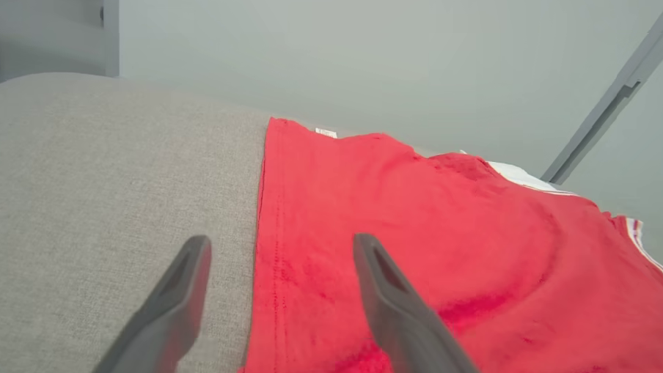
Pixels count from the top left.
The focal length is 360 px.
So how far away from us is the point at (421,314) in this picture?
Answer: The z-distance from the camera to the point at (421,314) is 76 mm.
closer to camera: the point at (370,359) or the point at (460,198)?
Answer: Depth-wise, of the point at (370,359) and the point at (460,198), the nearer is the point at (370,359).
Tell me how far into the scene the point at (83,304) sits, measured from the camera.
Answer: The depth of the point at (83,304) is 167 mm.
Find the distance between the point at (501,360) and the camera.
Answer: The point at (501,360) has a depth from the camera of 215 mm.
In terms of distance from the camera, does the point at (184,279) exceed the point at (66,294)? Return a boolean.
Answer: false
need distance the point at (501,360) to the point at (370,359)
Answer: As the crow flies, the point at (501,360) to the point at (370,359) is 80 mm.
